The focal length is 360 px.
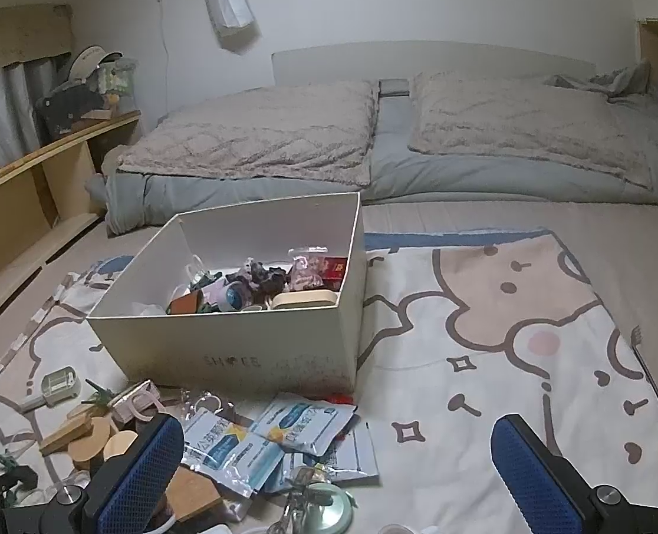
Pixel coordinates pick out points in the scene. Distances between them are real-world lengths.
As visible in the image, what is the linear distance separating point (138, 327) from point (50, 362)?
279 mm

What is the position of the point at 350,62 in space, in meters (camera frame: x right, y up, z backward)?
(0.065, 0.687, -1.076)

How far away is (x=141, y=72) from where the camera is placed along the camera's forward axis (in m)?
1.137

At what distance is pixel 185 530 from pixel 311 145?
32.37 inches

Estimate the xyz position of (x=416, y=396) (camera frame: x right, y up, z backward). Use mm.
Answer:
(87, -128, -338)

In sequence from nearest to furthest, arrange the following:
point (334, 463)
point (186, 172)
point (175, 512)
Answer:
1. point (175, 512)
2. point (334, 463)
3. point (186, 172)

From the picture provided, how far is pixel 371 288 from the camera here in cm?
50.5

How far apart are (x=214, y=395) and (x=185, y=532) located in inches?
5.82

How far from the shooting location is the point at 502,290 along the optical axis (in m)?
0.470

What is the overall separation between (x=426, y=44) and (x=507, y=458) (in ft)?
4.107

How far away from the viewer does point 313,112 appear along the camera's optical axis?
0.937 metres

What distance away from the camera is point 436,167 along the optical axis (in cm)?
81.9

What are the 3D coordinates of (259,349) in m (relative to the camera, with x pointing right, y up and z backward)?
(-0.067, -0.079, -0.339)

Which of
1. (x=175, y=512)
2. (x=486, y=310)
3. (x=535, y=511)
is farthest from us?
(x=486, y=310)

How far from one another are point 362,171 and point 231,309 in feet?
1.670

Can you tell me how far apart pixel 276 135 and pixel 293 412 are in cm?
75.5

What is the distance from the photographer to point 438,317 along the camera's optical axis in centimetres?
44.4

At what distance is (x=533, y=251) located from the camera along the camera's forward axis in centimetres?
51.3

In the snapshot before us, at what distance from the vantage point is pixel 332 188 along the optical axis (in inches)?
33.14

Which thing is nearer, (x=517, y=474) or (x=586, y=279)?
(x=517, y=474)

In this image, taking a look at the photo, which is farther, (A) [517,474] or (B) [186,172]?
(B) [186,172]

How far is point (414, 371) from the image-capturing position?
371 millimetres

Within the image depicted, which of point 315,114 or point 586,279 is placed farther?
point 315,114
